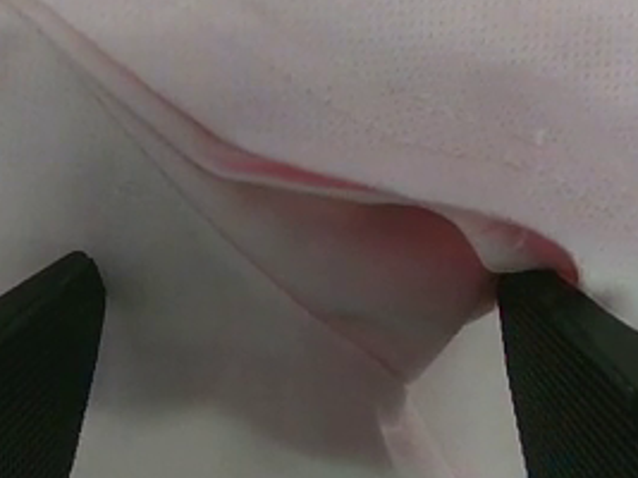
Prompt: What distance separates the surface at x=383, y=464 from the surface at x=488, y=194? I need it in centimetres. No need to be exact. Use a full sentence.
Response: The 3D distance between the surface at x=383, y=464 and the surface at x=488, y=194 comes to 6 cm.

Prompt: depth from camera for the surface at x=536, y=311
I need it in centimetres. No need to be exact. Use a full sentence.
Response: The photo places the surface at x=536, y=311 at a depth of 12 cm.

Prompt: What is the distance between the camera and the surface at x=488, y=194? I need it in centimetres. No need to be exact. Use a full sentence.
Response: By my estimate, the surface at x=488, y=194 is 14 cm from the camera.

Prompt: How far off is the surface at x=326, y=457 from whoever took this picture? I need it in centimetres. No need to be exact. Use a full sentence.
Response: The distance from the camera to the surface at x=326, y=457 comes out to 17 cm.

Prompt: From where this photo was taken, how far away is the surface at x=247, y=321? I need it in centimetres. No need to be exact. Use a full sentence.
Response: Looking through the camera, the surface at x=247, y=321 is about 16 cm away.

